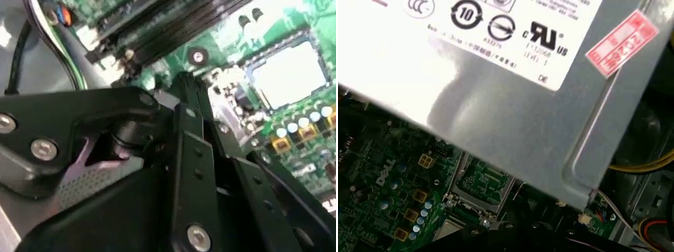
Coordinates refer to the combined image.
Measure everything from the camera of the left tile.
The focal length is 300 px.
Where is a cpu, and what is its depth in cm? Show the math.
Location: (292, 75)
Edge pixels: (257, 92), (317, 61)
Size in pixels = sqrt((317 - 257)^2 + (92 - 61)^2) = 68 px
True size: about 3.6 cm
Distance from the camera = focal length * true size / size in pixels = 300 * 3.6 / 68 = 15.9 cm
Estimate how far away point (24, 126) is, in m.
0.075
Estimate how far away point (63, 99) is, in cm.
9.1
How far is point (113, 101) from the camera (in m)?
0.103
